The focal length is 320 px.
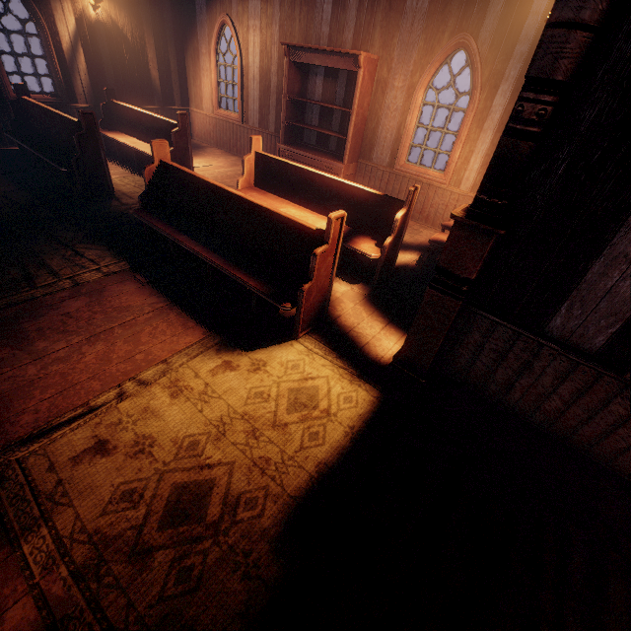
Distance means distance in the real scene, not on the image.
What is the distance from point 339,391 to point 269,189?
404 centimetres

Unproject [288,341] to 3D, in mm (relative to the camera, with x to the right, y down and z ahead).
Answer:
(-287, 276, 3334)

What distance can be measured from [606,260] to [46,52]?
1077cm

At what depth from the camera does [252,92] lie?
8.19m

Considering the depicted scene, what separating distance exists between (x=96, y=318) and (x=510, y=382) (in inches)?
162

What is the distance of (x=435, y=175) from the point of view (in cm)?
623

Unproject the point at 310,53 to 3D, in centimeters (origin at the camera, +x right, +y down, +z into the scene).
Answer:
(-11, -529, 638)

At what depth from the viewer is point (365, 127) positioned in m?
6.77

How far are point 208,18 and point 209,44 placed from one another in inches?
20.7

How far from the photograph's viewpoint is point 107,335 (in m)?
3.11

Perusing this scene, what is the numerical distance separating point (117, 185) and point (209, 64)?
5142 millimetres

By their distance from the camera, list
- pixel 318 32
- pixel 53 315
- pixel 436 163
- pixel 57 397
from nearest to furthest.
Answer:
pixel 57 397 < pixel 53 315 < pixel 318 32 < pixel 436 163

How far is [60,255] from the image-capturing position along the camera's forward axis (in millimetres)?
4016

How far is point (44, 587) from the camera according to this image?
1.64 meters

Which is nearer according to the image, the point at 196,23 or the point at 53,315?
the point at 53,315

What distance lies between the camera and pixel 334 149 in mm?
7418

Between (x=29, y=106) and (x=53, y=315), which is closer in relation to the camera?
(x=53, y=315)

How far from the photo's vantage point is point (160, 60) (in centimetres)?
873

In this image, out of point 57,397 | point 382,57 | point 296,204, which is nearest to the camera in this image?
point 57,397

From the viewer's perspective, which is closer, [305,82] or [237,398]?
[237,398]

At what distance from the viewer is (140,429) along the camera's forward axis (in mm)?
2371

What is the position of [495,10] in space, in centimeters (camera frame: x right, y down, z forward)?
(274, -465, 481)

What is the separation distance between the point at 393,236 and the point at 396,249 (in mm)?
431
